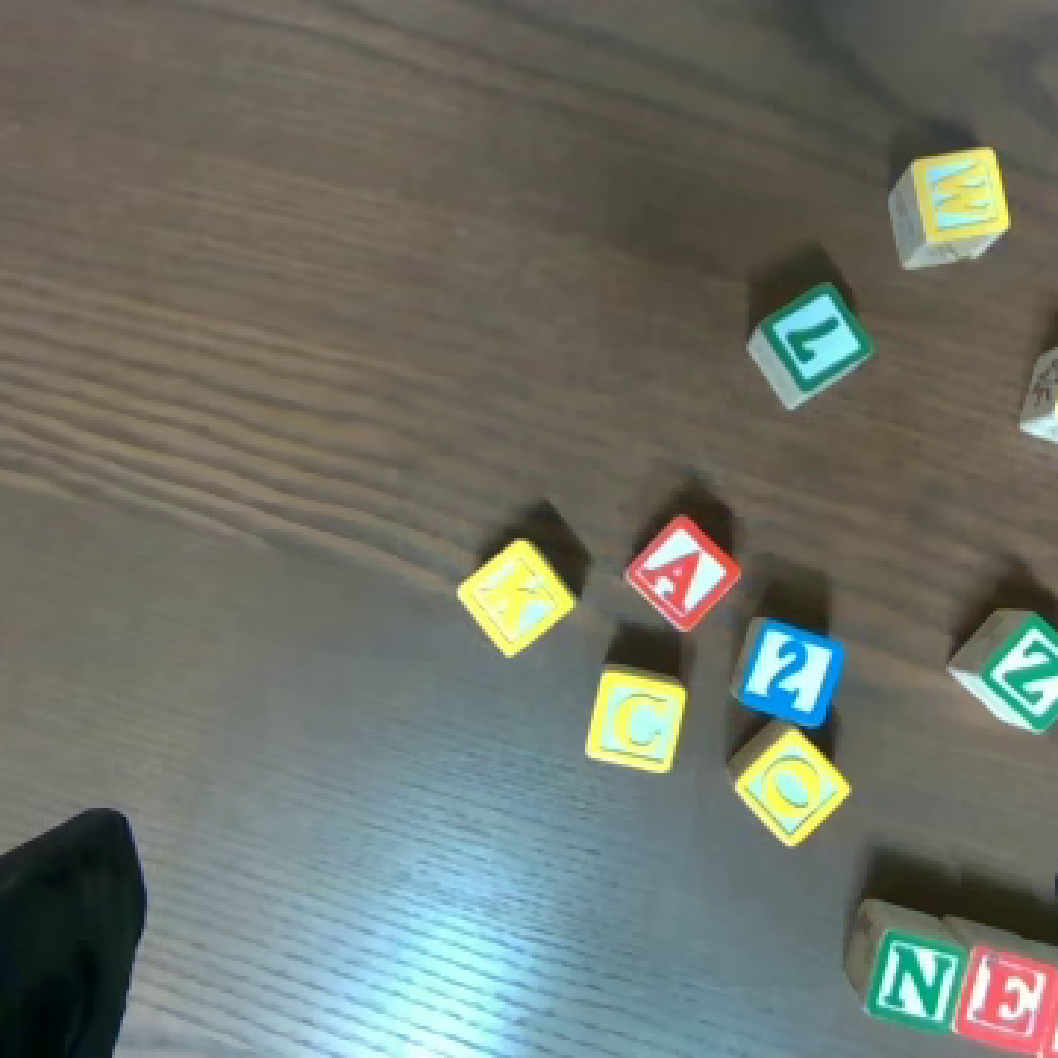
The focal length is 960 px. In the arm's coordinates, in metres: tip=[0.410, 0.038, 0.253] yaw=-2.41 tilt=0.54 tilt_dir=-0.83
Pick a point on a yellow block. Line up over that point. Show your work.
Yellow block: at (639, 700)
Where the gripper would land: (591, 681)
Gap right in the picture ~ 0.017 m
Gap up in the picture ~ -0.004 m
Picture right, in the arm's axes = (cos(yaw), sin(yaw)) = (cos(-2.41), sin(-2.41)) = (-0.744, -0.668)
Picture up, in the arm's axes = (-sin(yaw), cos(yaw)) = (0.668, -0.744)
Move = gap right * picture right + gap up * picture up = 0.017 * (-0.744, -0.668) + (-0.004) * (0.668, -0.744) = (-0.015, -0.008) m
New position = tip + move = (0.410, 0.038) + (-0.015, -0.008) = (0.395, 0.030) m
Length of the move = sqrt((-0.015)**2 + (-0.008)**2) = 0.017 m
Lined up before moving (within 0.02 m)? 0.017 < 0.02, so yes
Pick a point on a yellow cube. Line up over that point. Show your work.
Yellow cube: at (515, 598)
Where the gripper would land: (591, 681)
Gap right in the picture ~ -0.026 m
Gap up in the picture ~ 0.030 m
Picture right, in the arm's axes = (cos(yaw), sin(yaw)) = (cos(-2.41), sin(-2.41)) = (-0.744, -0.668)
Picture up, in the arm's axes = (-sin(yaw), cos(yaw)) = (0.668, -0.744)
Move = gap right * picture right + gap up * picture up = -0.026 * (-0.744, -0.668) + 0.030 * (0.668, -0.744) = (0.039, -0.005) m
New position = tip + move = (0.410, 0.038) + (0.039, -0.005) = (0.449, 0.033) m
Length of the move = sqrt(0.039**2 + (-0.005)**2) = 0.039 m
Lined up before moving (within 0.02 m)? 0.039 >= 0.02, so no
